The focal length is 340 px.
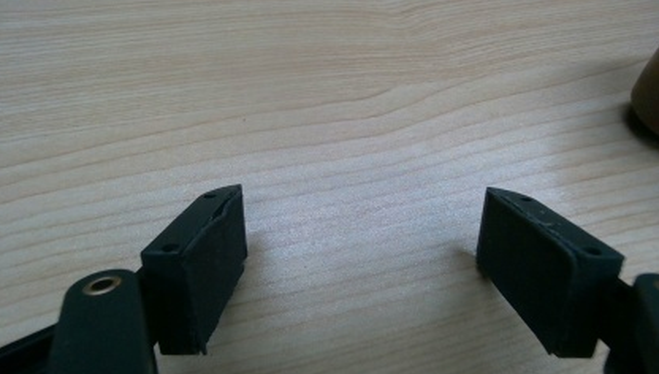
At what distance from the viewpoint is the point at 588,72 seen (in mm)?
149

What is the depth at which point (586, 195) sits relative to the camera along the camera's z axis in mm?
118

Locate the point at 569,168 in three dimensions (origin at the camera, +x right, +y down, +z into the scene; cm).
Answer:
(8.7, -0.7, 12.4)

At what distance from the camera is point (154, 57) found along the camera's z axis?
147 mm

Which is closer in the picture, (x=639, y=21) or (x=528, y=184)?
(x=528, y=184)

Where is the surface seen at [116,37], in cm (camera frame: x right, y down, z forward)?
(-9.6, -6.7, 15.3)

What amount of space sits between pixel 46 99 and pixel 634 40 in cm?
25.7

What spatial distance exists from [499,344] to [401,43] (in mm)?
125

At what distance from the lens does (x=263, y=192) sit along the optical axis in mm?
116

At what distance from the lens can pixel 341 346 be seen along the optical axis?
0.09 metres

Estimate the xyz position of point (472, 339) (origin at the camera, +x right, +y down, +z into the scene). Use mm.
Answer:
(40, 42, 95)

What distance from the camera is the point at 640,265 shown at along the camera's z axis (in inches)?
4.12

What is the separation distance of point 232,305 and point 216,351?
12 mm

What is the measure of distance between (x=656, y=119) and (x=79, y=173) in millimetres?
206

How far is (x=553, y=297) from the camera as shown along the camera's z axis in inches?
2.43

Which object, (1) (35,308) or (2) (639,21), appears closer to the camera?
(1) (35,308)

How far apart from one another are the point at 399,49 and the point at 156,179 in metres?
0.11

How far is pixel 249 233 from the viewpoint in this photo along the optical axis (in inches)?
4.28

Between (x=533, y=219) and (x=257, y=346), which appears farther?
(x=257, y=346)

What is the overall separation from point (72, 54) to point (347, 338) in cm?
16.2

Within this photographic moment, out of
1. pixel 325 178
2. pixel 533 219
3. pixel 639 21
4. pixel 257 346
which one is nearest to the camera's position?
pixel 533 219

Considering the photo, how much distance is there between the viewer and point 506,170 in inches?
4.83

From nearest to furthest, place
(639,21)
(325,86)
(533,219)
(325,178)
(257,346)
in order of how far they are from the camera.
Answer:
(533,219) < (257,346) < (325,178) < (325,86) < (639,21)
